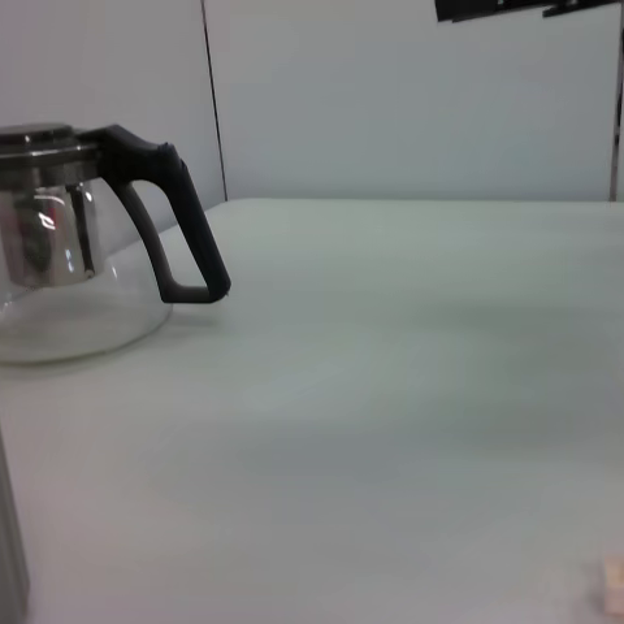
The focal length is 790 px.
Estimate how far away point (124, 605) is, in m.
0.252
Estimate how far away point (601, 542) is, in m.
0.268
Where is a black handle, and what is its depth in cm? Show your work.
Location: (130, 159)
Opposite edges: (121, 127), (208, 302)
Size in the image = √((208 - 121)² + (302 - 127)²) = 195 px
Actual size ≈ 10.7 cm
Distance from the camera = focal length · actual size / size in the image = 790 · 10.7 / 195 = 43.3 cm
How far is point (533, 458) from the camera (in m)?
0.320
